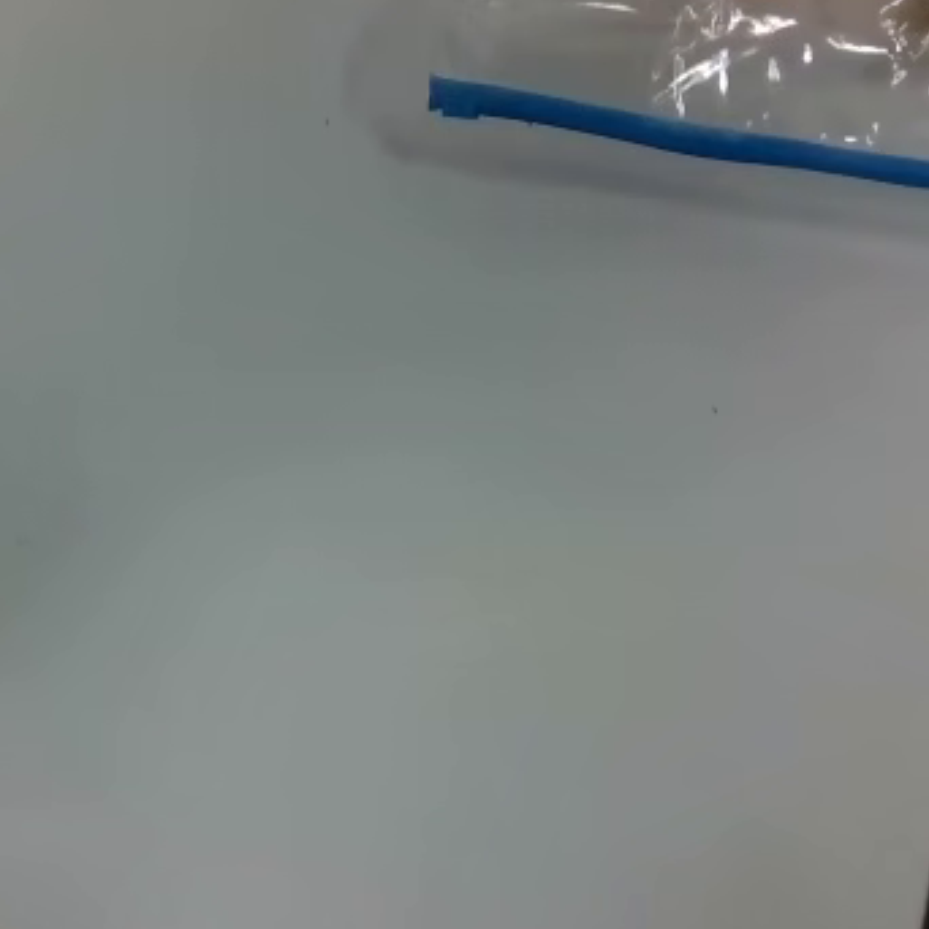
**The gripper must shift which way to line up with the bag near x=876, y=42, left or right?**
right

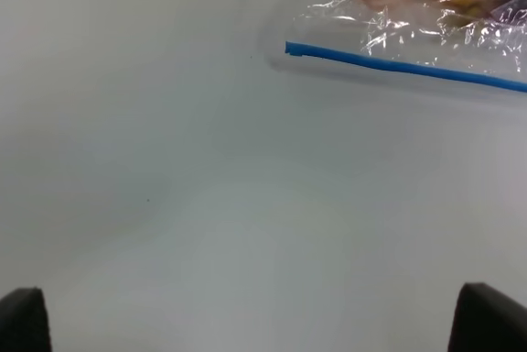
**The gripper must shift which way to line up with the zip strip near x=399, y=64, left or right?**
right

